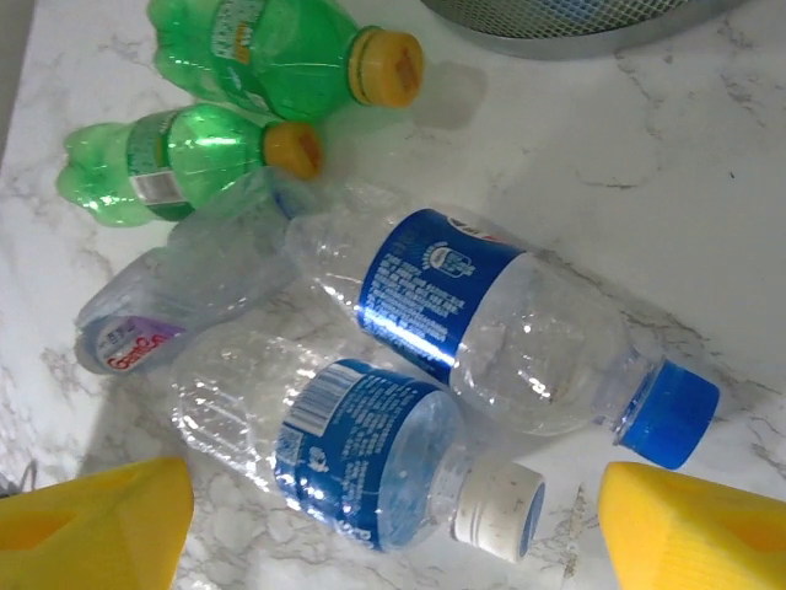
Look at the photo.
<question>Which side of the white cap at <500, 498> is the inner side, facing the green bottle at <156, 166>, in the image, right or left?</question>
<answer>Left</answer>
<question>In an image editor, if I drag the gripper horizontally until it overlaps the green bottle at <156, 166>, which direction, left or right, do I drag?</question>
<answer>Left</answer>
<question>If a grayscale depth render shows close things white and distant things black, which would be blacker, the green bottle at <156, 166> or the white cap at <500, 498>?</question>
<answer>The green bottle</answer>
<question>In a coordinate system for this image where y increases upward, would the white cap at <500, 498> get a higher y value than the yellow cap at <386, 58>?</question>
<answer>No</answer>
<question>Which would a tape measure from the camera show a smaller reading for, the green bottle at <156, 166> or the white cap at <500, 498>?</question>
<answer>The white cap</answer>
